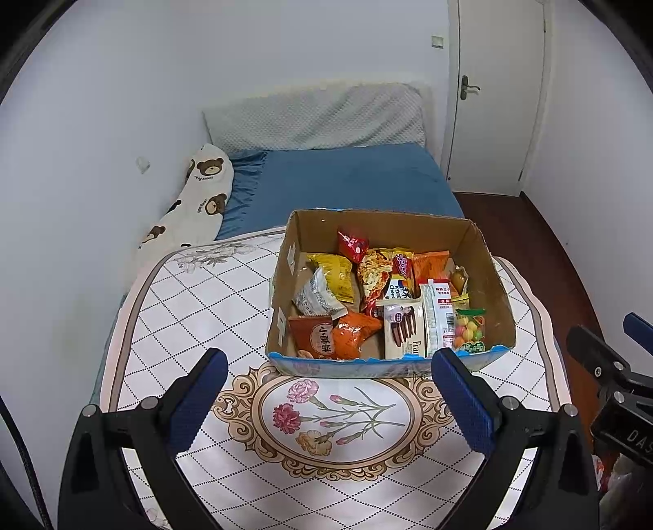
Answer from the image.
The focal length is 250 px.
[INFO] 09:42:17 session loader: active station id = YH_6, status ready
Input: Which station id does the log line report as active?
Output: The active station id is YH_6.
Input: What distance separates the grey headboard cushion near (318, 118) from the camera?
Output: about 1344mm
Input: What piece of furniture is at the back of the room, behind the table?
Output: It is a bed with a blue cover.
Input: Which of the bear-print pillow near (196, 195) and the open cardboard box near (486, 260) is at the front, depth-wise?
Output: the open cardboard box
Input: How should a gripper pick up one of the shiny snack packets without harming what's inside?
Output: Pinch it gently by a sealed edge so the contents don't get crushed.
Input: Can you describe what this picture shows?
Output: An open cardboard box of colourful snack packets sits on a table with a patterned floral cloth in a small white-walled bedroom, with dark gripper arms reaching in from the bottom and right edges.
